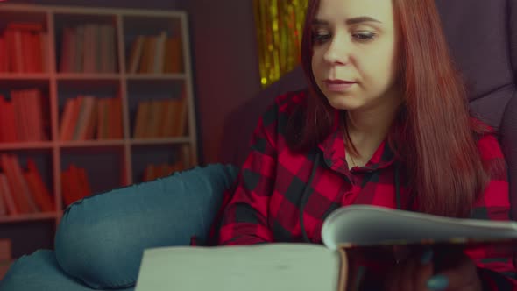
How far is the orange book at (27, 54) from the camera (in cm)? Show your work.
Edge pixels: (27, 31), (29, 72)
Real size ≈ 22.9 cm
Size in the image = sqrt((29 - 27)^2 + (72 - 31)^2) = 41 px
Focal length ≈ 520 px
Depth = focal length * real size / size in the image = 520 * 22.9 / 41 = 290.4 cm
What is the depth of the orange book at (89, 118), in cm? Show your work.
Edge pixels: (94, 97), (85, 140)
Real size ≈ 24.8 cm
Size in the image = sqrt((94 - 85)^2 + (140 - 97)^2) = 44 px
Depth = focal length * real size / size in the image = 520 * 24.8 / 44 = 293.1 cm
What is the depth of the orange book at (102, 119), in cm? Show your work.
Edge pixels: (103, 98), (103, 139)
Real size ≈ 23.1 cm
Size in the image = 139 - 98 = 41 px
Depth = focal length * real size / size in the image = 520 * 23.1 / 41 = 293.0 cm
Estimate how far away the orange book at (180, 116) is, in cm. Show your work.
Edge pixels: (182, 99), (178, 136)
Real size ≈ 22.5 cm
Size in the image = sqrt((182 - 178)^2 + (136 - 99)^2) = 37 px
Depth = focal length * real size / size in the image = 520 * 22.5 / 37 = 316.2 cm
